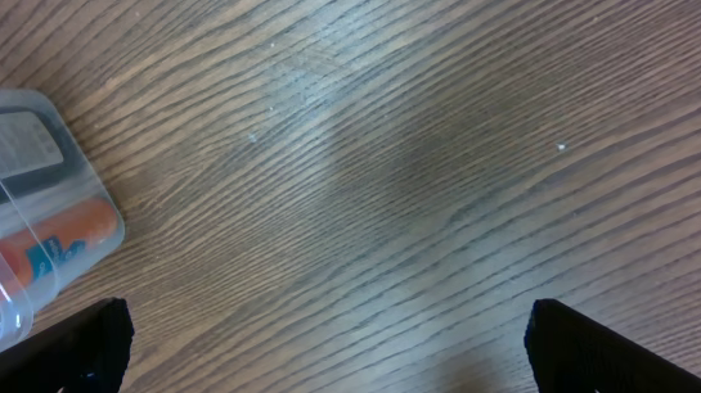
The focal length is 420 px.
the bottle near (x=5, y=145) offset left or right of the jaws (m; use signs: + is left) ... 0.163
the container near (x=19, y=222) separation from fingertips (m) ... 0.175
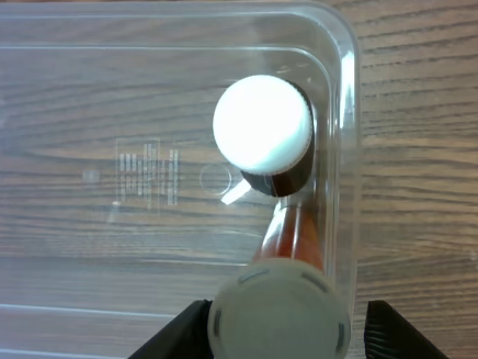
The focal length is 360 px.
the bottle near (x=263, y=115) offset left or right of the jaws (m; positive means left) ... 0.006
the container near (x=103, y=219) separation from fingertips (m) ... 0.185
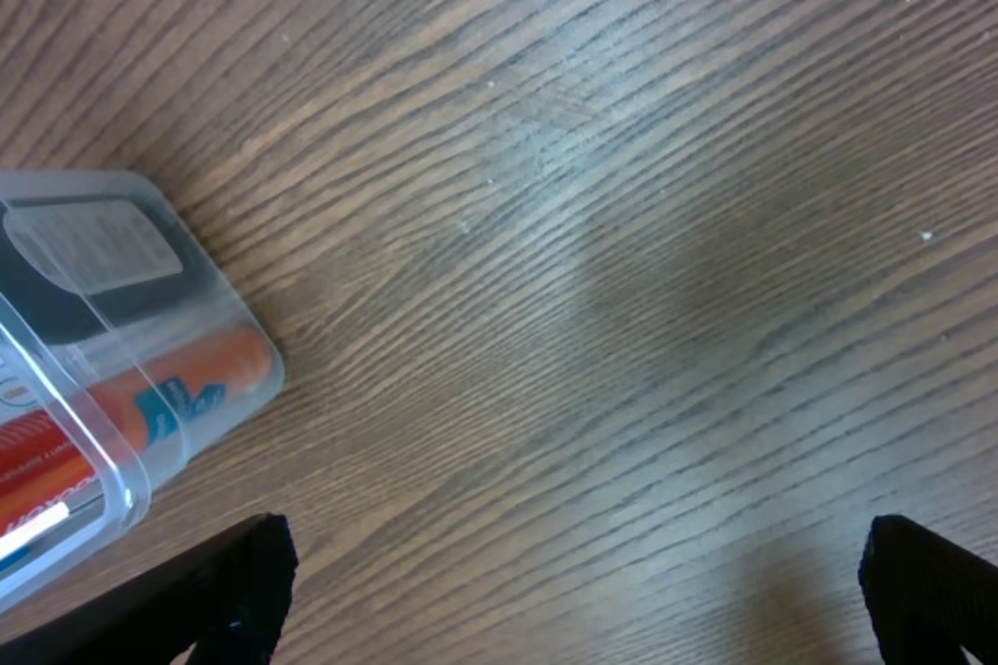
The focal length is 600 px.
the container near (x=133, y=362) offset left or right of the jaws (m; positive means left) ... 0.142
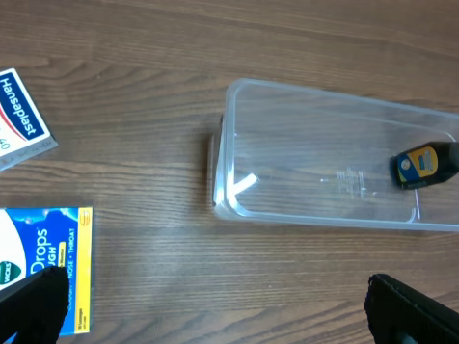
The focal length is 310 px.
the container near (x=306, y=143) offset left or right of the jaws (m; count left as positive) ... -0.118
